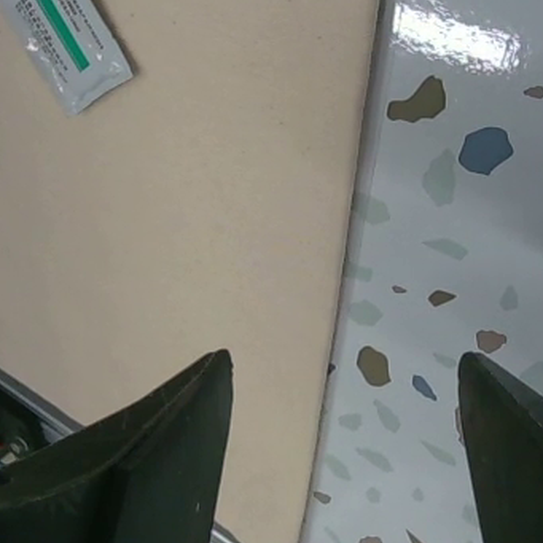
Lining my fingers up with the tan wrap sheet at <140, 233> takes a sideways move of 86 millimetres left.
The fingertips would draw level with the tan wrap sheet at <140, 233> after a forward move of 103 millimetres.
